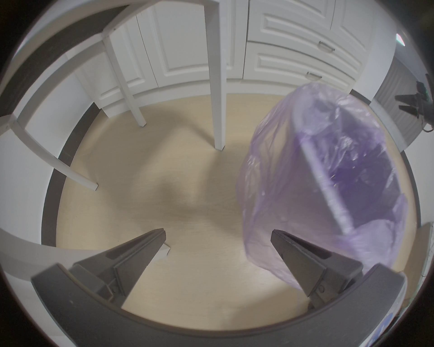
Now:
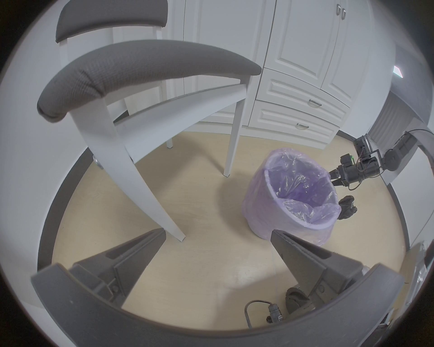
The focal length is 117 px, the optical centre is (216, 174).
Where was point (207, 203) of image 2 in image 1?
[195, 195]
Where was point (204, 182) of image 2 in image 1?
[188, 164]
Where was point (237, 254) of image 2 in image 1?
[245, 266]
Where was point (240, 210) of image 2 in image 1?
[245, 200]
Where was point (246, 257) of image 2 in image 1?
[258, 268]
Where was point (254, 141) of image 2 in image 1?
[254, 98]
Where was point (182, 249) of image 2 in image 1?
[170, 265]
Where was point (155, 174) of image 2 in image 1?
[126, 165]
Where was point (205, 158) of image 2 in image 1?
[188, 129]
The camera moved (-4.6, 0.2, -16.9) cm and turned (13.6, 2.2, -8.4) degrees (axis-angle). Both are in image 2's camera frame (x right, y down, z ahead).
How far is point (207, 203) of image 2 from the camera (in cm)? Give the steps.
In image 1: (195, 195)
Lens distortion: small
Corrected for the turn = (195, 195) rotated by (-13.6, -2.2, 8.4) degrees = (183, 222)
Disparity in x = 183 - 207 = -24 px
Pixels from centre = 183 - 216 = -33 px
Depth = (focal length * move right - pixels from centre * move ahead) / disparity = (117 * (-4.6) - (-33) * (-16.9)) / (-24) = (-538.2 - 557.7) / (-24) = -1095.9 / (-24) = 45.7 cm
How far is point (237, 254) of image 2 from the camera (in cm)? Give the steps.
In image 1: (245, 266)
Lens distortion: too large to triangulate
Depth by eye ≈ 34.0 cm
